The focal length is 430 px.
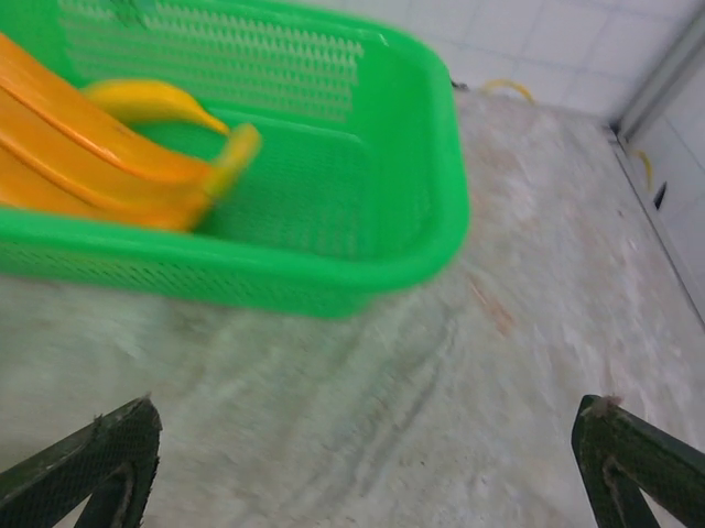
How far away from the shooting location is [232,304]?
0.888 ft

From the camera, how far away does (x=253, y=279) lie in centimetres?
20.0

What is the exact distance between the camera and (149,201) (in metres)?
0.27

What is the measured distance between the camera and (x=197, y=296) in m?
0.26

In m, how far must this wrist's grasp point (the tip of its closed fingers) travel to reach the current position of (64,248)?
0.16

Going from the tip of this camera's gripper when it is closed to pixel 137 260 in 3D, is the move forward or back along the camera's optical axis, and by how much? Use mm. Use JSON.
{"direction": "forward", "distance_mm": 95}

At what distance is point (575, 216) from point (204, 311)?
33.4 centimetres

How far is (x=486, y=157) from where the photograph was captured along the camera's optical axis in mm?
431

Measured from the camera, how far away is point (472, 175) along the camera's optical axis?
0.41 metres

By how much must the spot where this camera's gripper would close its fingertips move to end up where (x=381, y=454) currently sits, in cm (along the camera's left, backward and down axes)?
(-1.2, -14.5, 7.2)

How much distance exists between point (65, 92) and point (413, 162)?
9.22 inches

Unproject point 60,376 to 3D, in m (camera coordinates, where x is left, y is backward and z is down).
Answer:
(0.164, -0.235, 0.062)

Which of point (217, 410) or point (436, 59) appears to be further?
point (436, 59)

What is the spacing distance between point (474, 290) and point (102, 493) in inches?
10.97

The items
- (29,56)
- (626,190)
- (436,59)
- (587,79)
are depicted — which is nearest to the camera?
(29,56)

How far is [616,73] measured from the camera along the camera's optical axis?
1.706 feet

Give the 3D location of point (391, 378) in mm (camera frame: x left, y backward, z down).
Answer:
(-22, -269, 71)

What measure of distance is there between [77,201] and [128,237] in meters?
0.10

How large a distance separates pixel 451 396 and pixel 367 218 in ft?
0.49

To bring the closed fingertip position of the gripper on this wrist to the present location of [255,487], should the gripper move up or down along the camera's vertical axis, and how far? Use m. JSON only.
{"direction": "down", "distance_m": 0.080}

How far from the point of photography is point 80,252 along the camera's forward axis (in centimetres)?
18.6

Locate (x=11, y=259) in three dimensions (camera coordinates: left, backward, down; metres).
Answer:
(0.191, -0.236, -0.003)

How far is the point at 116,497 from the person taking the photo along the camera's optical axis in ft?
0.27

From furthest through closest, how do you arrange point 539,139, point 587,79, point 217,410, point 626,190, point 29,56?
1. point 587,79
2. point 539,139
3. point 626,190
4. point 29,56
5. point 217,410

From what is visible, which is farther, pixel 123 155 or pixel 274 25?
pixel 274 25

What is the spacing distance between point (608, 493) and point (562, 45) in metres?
0.55

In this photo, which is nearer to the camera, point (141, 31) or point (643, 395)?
point (643, 395)
